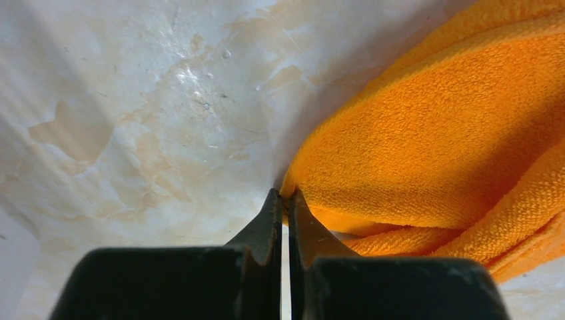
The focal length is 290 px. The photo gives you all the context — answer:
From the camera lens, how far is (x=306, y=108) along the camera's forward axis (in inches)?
4.83

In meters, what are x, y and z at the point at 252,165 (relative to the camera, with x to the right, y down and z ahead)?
(-0.017, 0.002, 0.141)

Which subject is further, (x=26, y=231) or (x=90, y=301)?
(x=26, y=231)

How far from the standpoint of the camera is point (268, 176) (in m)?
0.145

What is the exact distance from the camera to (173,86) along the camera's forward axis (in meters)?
0.119

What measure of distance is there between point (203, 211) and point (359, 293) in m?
0.144

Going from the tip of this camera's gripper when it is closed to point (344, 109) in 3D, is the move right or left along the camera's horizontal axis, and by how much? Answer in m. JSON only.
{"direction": "right", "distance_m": 0.024}

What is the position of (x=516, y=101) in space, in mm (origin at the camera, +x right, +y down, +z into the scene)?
(91, -23, 113)

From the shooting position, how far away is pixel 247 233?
3.48 inches

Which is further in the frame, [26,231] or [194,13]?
[26,231]

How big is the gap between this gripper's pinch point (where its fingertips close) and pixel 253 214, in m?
0.026

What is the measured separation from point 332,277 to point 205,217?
0.142 meters

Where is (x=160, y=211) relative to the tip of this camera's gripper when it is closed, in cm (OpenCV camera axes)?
(-7.3, 1.0, 1.5)

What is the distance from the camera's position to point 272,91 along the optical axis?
0.389ft

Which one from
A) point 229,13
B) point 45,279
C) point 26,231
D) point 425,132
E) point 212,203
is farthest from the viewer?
point 45,279

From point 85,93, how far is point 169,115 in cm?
3.6

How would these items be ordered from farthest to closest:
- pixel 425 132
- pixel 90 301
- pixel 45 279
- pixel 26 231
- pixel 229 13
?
pixel 45 279, pixel 26 231, pixel 425 132, pixel 229 13, pixel 90 301

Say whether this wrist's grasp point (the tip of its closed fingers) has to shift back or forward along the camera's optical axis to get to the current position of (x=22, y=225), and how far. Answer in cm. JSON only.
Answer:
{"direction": "forward", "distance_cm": 2.7}

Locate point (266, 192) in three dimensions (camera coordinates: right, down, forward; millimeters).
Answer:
(-11, 17, 152)

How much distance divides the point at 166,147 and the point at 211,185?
0.030 metres

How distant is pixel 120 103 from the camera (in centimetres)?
12.5

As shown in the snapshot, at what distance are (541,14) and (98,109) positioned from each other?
17.3 centimetres

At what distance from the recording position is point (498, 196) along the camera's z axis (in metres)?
0.135

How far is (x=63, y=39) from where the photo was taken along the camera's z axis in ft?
0.359

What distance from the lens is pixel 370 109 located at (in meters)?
0.117

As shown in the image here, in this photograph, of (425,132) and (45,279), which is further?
(45,279)
